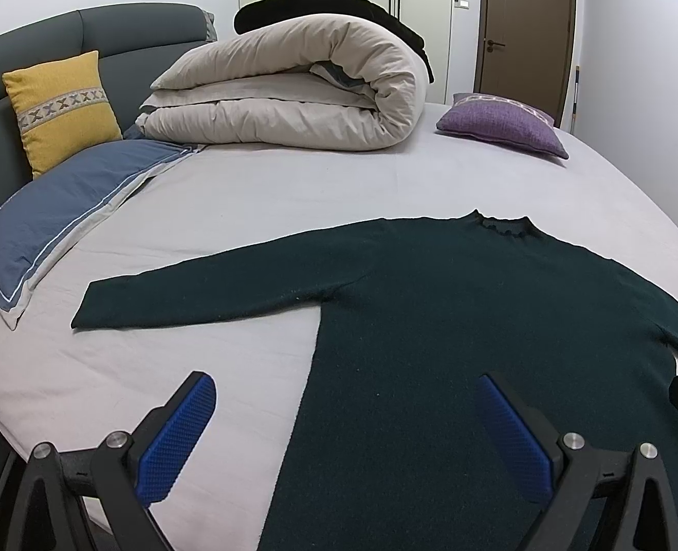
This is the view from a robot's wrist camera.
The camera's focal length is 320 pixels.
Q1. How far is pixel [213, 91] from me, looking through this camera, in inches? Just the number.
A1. 30.0

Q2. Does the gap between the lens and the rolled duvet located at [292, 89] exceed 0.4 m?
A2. Yes.

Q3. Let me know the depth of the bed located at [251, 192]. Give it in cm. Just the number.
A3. 58.1

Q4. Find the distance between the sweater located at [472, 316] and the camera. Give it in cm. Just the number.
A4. 32.3

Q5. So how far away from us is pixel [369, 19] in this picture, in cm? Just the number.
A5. 71.9

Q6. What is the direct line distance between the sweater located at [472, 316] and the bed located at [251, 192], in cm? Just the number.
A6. 45.8

